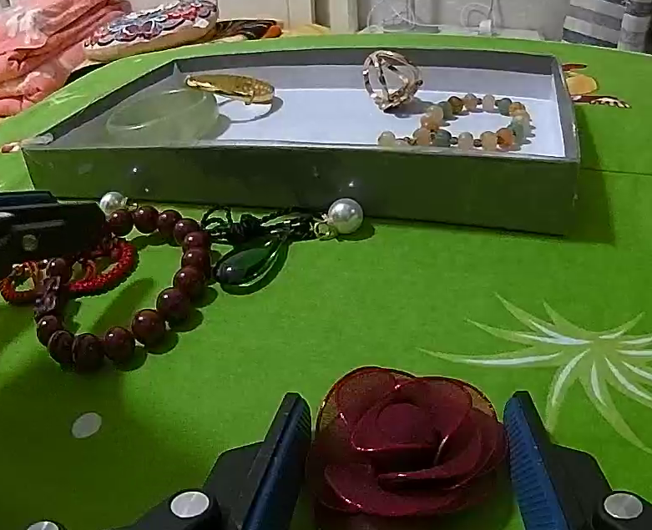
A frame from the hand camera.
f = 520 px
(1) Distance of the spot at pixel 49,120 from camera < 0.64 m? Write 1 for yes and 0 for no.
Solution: 1
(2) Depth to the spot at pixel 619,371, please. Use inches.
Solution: About 5.1 in.
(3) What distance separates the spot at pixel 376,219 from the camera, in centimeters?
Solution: 20.7 cm.
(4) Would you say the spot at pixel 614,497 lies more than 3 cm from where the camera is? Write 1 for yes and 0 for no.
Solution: 1
